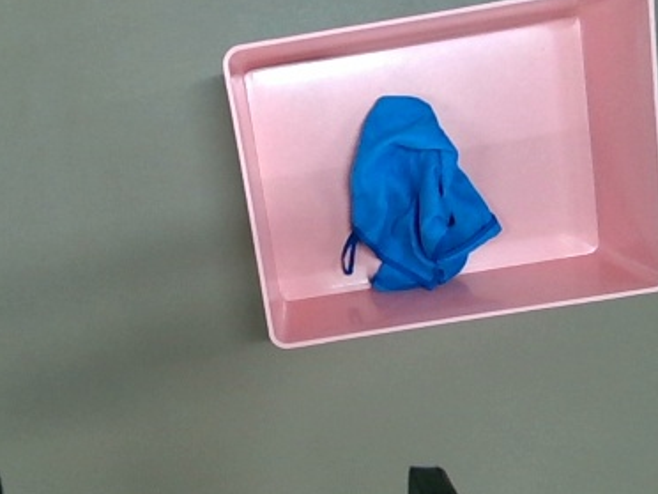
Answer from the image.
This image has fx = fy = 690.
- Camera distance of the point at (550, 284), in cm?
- Looks like 60.9cm.
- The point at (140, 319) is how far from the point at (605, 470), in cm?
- I'd say 47.6cm.
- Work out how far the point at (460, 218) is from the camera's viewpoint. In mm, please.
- 616mm.
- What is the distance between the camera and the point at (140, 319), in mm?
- Looks like 639mm.
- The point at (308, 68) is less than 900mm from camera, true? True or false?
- True.
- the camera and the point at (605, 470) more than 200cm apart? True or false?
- False.
